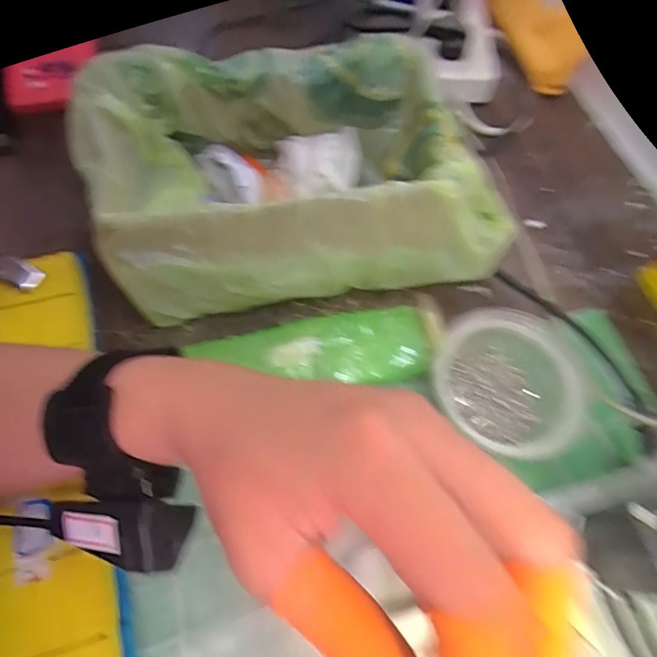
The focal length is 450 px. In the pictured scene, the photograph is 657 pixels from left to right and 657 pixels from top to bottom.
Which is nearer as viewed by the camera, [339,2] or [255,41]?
[255,41]

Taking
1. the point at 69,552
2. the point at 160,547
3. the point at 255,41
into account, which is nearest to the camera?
the point at 160,547

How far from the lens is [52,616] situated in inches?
9.42

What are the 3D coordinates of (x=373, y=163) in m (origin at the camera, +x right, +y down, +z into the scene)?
(0.037, -0.136, 0.368)

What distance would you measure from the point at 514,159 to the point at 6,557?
50.3 cm

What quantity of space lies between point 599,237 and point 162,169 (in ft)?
1.253

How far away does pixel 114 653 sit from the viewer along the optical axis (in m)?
0.233

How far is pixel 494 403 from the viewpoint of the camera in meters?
0.311

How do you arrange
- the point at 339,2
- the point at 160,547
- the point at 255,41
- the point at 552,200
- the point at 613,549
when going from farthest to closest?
the point at 339,2
the point at 552,200
the point at 255,41
the point at 613,549
the point at 160,547

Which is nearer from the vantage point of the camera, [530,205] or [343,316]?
[343,316]

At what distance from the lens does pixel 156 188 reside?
339 millimetres

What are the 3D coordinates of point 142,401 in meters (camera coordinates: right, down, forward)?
(-0.076, 0.030, 0.183)

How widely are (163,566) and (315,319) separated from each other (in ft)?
0.642

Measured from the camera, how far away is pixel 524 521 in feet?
0.388

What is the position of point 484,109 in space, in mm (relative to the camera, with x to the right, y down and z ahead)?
(163, -229, 467)

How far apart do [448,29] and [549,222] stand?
21.4 centimetres

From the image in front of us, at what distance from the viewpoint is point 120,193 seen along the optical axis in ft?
1.083

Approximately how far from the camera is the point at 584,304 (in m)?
0.390

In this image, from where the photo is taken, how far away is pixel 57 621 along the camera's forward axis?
23.8cm

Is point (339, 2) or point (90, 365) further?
point (339, 2)

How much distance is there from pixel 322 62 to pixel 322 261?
0.135 metres

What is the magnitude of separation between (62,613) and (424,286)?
1.034ft

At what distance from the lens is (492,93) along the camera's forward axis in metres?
0.472
